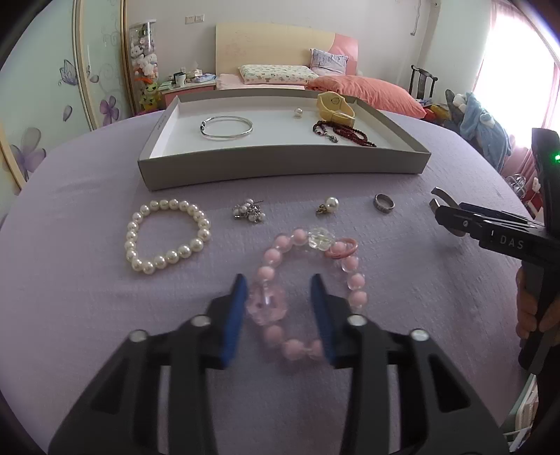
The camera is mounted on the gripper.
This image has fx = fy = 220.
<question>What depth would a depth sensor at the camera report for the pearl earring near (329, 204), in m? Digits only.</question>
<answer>0.168</answer>
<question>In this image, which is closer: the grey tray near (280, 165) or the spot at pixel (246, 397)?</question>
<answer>spot at pixel (246, 397)</answer>
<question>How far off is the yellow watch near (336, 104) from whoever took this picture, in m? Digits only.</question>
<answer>0.309</answer>
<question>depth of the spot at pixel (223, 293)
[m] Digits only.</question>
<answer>0.122</answer>
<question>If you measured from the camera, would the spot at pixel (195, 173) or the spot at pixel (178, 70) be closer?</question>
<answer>spot at pixel (195, 173)</answer>
